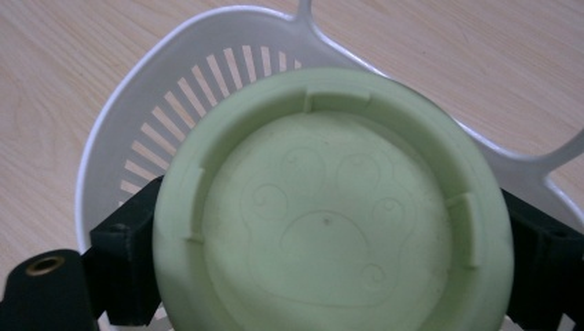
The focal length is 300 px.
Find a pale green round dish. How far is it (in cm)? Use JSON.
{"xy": [331, 222], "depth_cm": 7.4}
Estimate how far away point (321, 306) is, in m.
0.069
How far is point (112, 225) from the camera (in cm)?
6.4
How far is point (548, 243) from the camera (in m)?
0.062
